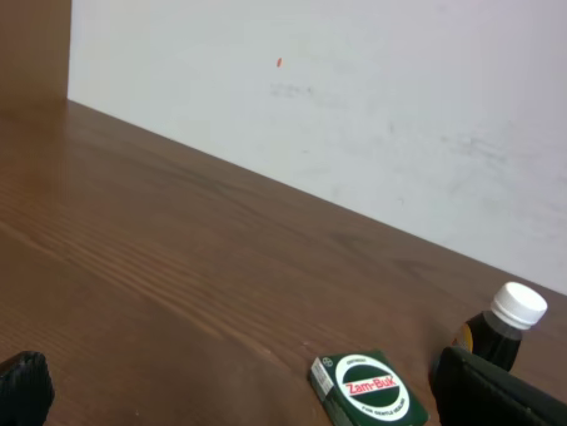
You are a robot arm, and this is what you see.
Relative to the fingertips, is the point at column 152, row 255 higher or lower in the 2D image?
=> The point at column 152, row 255 is higher in the 2D image.
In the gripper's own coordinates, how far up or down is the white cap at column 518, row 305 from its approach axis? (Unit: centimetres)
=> Move 10.1 centimetres down.
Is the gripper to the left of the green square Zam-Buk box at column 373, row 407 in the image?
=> yes
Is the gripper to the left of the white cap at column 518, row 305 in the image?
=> yes
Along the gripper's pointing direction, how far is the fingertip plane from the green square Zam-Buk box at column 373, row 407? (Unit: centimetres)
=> Estimated 12.6 centimetres.
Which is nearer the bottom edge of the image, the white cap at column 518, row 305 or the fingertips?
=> The fingertips are nearer the bottom of the image than the white cap at column 518, row 305.
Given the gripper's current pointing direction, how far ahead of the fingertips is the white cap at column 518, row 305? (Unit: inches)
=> 6.3 inches forward.
